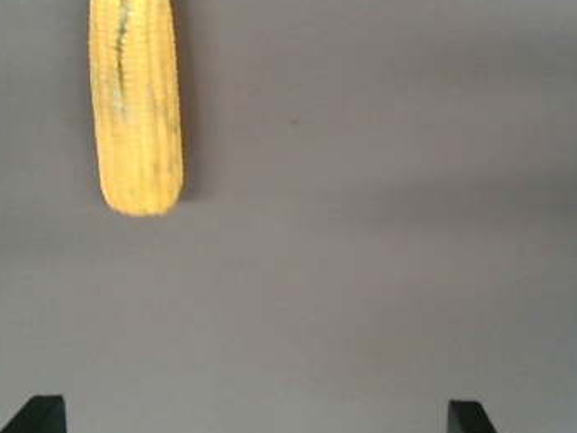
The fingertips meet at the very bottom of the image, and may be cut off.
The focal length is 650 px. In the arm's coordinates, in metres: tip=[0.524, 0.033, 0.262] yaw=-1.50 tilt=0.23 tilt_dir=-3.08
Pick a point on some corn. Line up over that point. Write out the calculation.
Corn: at (134, 81)
Where the gripper would land: (284, 131)
Offset right in the picture ≈ -0.079 m
Offset up in the picture ≈ 0.043 m
Picture right, in the arm's axes = (cos(yaw), sin(yaw)) = (cos(-1.50), sin(-1.50)) = (0.071, -0.997)
Picture up, in the arm's axes = (-sin(yaw), cos(yaw)) = (0.997, 0.071)
Move = offset right × picture right + offset up × picture up = -0.079 × (0.071, -0.997) + 0.043 × (0.997, 0.071) = (0.037, 0.082) m
Target = tip + move = (0.524, 0.033) + (0.037, 0.082) = (0.561, 0.115) m
Length of the move = √(0.037² + 0.082²) = 0.090 m
Lined up to begin with (within 0.02 m)? 0.090 ≥ 0.02, so no
